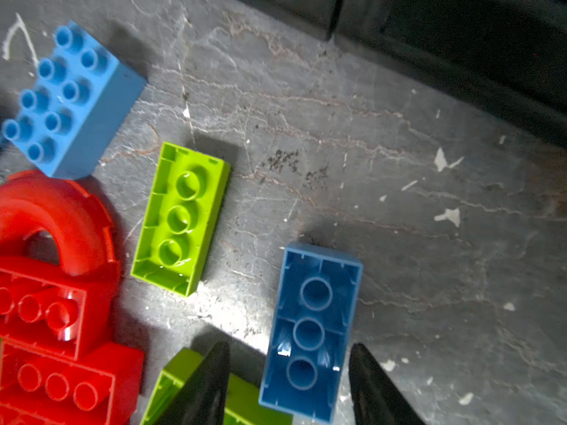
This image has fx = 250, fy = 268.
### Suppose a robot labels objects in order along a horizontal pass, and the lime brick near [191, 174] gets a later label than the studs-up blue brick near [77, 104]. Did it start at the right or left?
Left

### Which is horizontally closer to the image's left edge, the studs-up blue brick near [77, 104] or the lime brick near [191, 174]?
The studs-up blue brick

